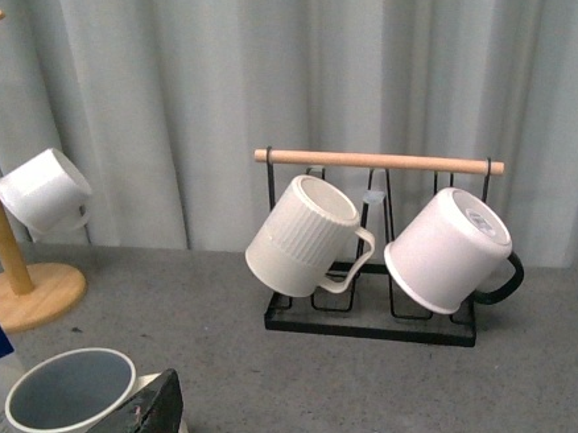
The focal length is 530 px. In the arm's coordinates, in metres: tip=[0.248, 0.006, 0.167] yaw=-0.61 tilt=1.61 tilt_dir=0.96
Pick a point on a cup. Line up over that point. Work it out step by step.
Cup: pixel (314, 219)
Where the gripper would land: below the picture
Offset right in the picture ≈ -0.040 m
Offset up in the picture ≈ 0.365 m
Picture right, in the arm's axes = (cos(yaw), sin(yaw)) = (cos(-0.61), sin(-0.61)) = (0.820, -0.573)
Picture up, in the arm's axes = (-sin(yaw), cos(yaw)) = (0.573, 0.820)
Move = offset right * picture right + offset up * picture up = -0.040 * (0.820, -0.573) + 0.365 * (0.573, 0.820) = (0.176, 0.322) m
Target = tip + move = (0.248, 0.006) + (0.176, 0.322) = (0.424, 0.328) m
Length of the move = sqrt(0.176^2 + 0.322^2) = 0.367 m
Lined up already (within 0.02 m)? 0.367 >= 0.02, so no
